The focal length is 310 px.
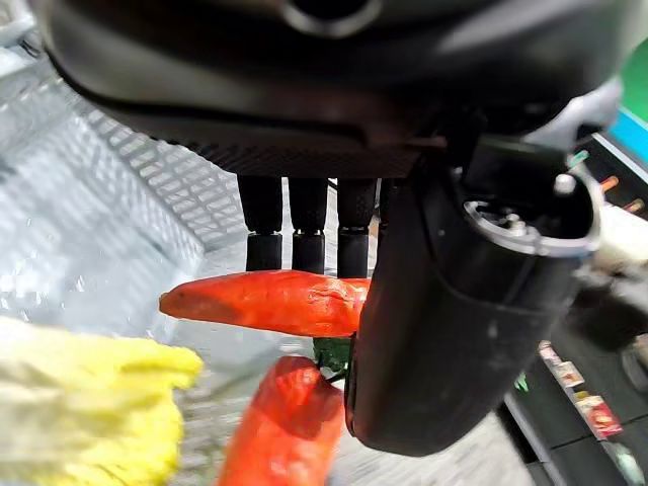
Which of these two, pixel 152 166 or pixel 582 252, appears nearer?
pixel 582 252

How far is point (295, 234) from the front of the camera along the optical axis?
0.156m

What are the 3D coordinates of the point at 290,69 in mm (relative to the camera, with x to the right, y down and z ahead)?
(-7, -28, 47)

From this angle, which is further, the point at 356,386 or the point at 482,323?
the point at 356,386

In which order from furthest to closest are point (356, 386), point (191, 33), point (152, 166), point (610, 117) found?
1. point (152, 166)
2. point (356, 386)
3. point (610, 117)
4. point (191, 33)

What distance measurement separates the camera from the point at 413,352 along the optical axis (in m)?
0.066

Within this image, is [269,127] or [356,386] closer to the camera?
[269,127]

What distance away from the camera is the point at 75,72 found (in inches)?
1.89

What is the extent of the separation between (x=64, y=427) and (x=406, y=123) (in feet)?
0.816

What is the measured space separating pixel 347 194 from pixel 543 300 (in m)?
0.091

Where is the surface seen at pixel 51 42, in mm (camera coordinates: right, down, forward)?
(-43, -32, 44)

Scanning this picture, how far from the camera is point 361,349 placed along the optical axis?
0.086 metres

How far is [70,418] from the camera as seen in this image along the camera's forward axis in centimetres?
18.1

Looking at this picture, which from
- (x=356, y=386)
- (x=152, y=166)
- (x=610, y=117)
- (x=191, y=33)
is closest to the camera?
(x=191, y=33)

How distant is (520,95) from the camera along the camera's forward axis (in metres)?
0.048

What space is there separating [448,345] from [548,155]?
3.9 cm

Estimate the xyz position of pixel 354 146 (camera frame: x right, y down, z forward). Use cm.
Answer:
(0.3, -2.2, 6.2)

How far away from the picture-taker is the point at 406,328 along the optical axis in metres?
0.065

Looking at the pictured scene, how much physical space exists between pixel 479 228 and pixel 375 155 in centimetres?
2.8

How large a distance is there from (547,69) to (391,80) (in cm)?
2.2

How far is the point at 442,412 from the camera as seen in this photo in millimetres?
74

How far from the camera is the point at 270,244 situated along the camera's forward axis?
0.489 ft

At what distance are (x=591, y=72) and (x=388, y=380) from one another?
0.069m
